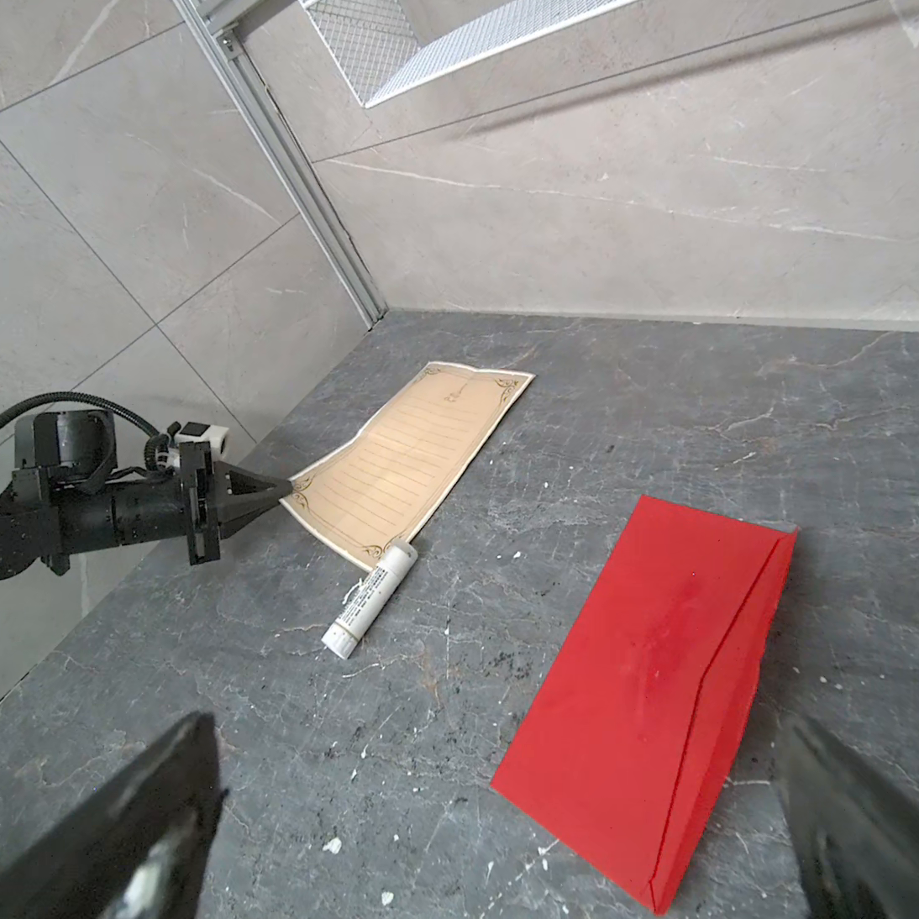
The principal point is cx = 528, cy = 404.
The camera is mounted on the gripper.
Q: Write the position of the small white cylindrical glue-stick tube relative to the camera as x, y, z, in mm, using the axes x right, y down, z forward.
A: (-103, 134, 468)
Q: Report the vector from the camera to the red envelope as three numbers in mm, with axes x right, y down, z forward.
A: (71, 183, 326)
